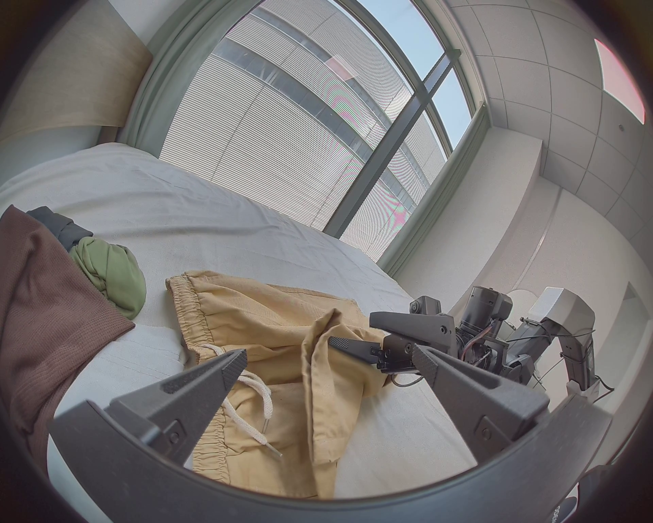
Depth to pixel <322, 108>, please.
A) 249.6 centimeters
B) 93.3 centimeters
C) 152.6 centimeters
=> B)
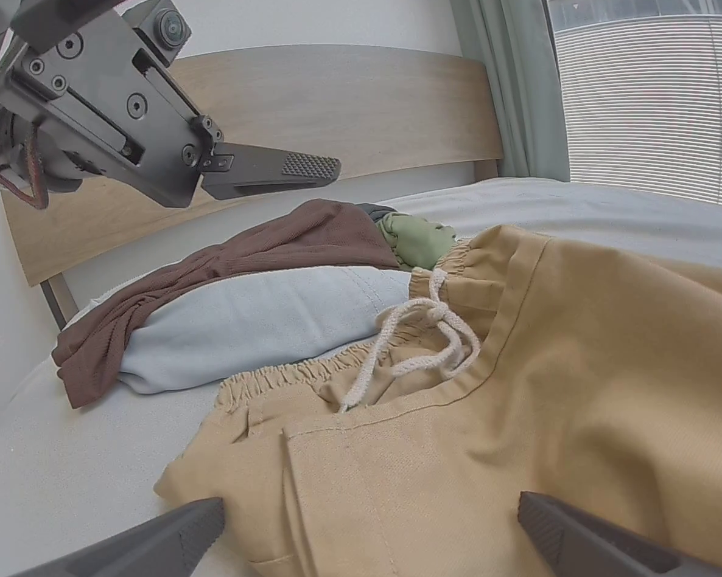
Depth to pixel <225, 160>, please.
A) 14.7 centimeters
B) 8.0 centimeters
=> A)
